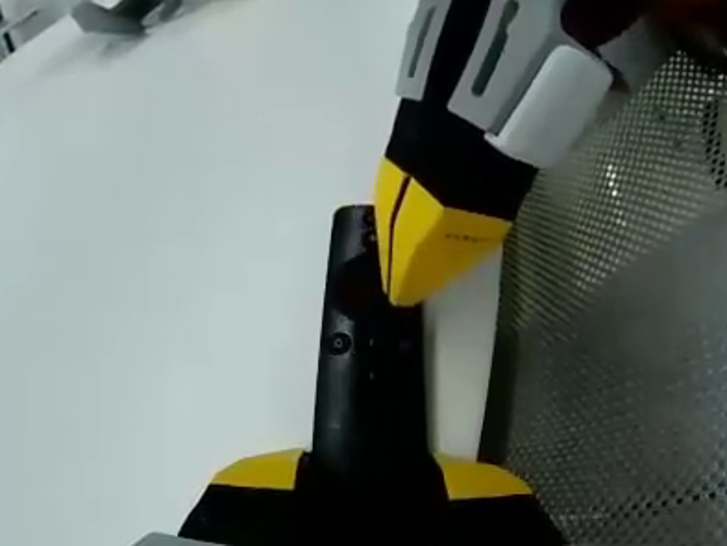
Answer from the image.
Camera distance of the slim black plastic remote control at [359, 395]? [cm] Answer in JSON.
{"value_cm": 12}
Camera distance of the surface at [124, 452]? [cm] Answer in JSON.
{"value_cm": 13}
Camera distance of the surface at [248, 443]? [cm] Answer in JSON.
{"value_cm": 13}
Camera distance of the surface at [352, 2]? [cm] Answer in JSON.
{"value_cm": 38}
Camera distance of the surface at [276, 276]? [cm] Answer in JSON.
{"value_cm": 17}
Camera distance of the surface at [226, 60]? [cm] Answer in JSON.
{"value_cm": 30}
